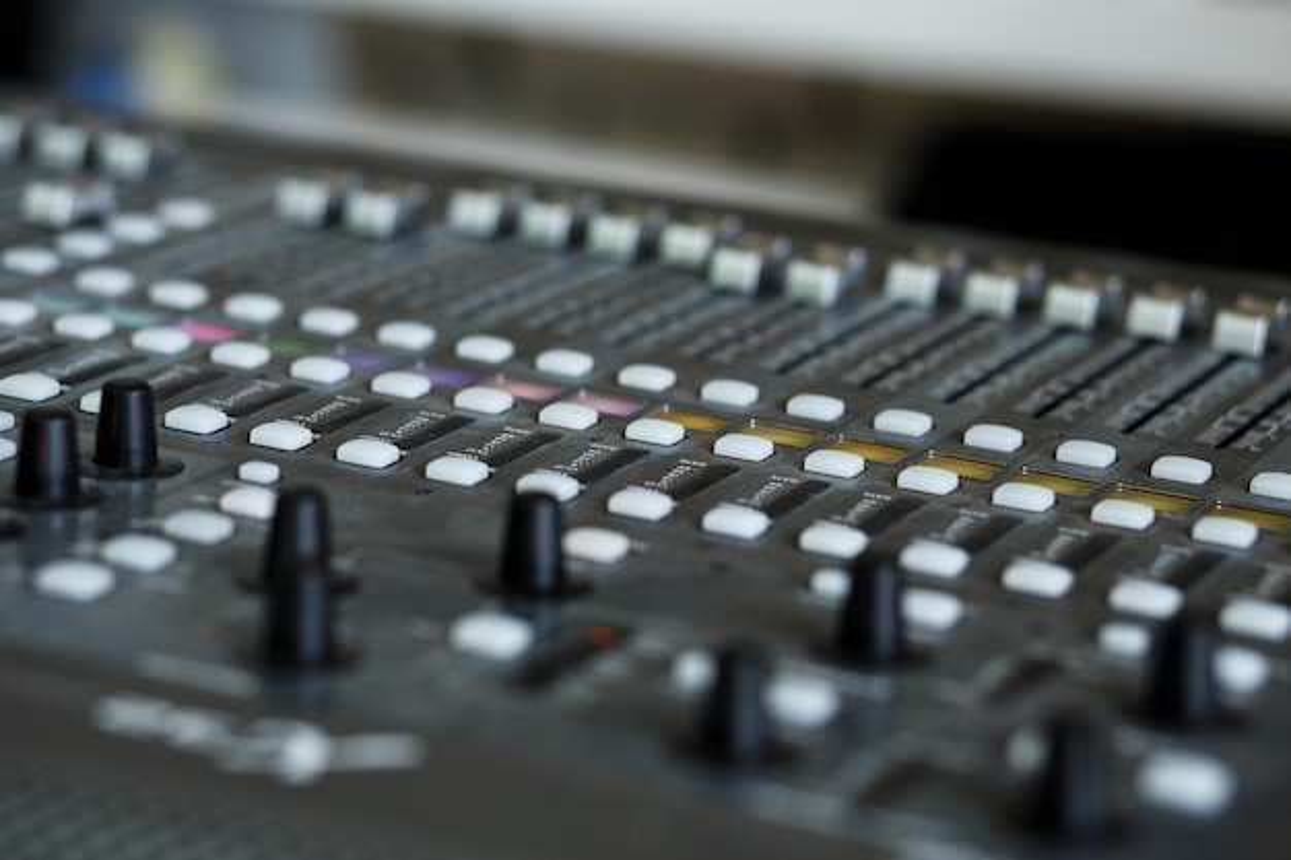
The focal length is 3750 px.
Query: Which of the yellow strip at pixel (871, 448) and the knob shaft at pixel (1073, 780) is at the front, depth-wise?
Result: the knob shaft
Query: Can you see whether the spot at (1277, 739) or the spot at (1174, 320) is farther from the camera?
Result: the spot at (1174, 320)
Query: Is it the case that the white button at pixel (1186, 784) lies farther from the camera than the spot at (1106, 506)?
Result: no
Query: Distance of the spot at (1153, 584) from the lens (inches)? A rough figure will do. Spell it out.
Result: twenty-three inches
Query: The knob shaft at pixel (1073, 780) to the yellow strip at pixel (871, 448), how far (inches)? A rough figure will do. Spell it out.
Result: seven inches
